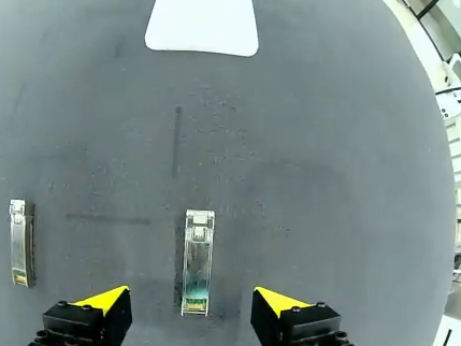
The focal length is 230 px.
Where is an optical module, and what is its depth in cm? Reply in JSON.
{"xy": [197, 257], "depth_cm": 11.4}
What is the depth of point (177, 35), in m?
0.13
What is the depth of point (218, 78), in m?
0.13
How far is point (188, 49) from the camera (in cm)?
12.8
